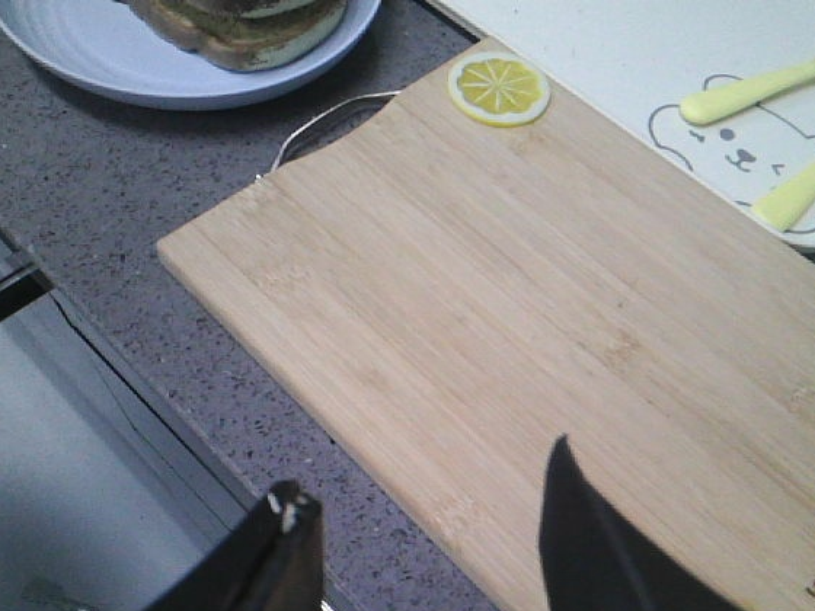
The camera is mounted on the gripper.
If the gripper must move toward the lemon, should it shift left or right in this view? Right
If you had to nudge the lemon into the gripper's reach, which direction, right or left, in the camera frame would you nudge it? Left
